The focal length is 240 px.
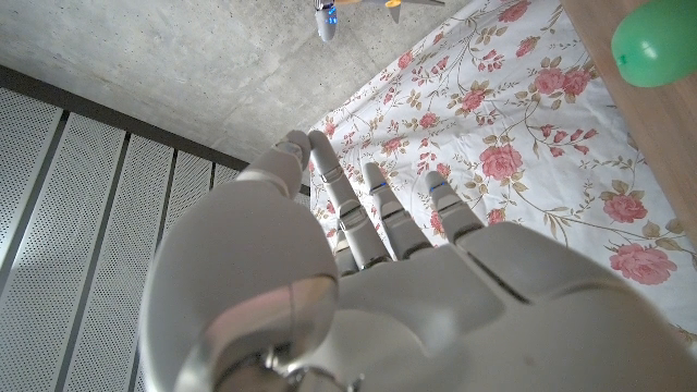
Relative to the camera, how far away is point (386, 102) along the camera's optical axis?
2.825 feet

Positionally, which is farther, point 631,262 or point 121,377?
point 121,377

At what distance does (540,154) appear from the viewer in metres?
0.521

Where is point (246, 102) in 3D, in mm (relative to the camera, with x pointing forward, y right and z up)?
(1140, -454, 428)

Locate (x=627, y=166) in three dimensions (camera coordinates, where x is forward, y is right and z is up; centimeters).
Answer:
(43.4, 51.1, 5.9)

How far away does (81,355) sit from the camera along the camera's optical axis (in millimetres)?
848

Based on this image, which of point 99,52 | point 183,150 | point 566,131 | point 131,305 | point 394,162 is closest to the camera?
point 566,131

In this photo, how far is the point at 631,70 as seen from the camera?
226 millimetres

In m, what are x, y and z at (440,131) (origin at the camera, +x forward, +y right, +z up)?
(0.693, 0.279, 0.186)

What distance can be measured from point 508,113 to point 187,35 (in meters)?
1.034

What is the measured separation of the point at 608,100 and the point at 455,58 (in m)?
0.362

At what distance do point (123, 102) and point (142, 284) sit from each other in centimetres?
73.8

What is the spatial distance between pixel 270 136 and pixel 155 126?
1.835 feet

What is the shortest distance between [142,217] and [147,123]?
1.449 feet

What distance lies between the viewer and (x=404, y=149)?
29.70 inches

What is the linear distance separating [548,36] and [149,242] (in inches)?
60.43

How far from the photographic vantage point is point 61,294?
2.793 ft

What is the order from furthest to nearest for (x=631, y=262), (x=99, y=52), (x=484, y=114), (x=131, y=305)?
(x=131, y=305), (x=99, y=52), (x=484, y=114), (x=631, y=262)

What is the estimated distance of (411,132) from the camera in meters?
0.766

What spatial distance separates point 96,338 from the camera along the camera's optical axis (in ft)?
2.907

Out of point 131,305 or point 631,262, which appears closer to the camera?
point 631,262

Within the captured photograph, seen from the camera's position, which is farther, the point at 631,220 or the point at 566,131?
the point at 566,131

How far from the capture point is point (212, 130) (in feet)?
4.235
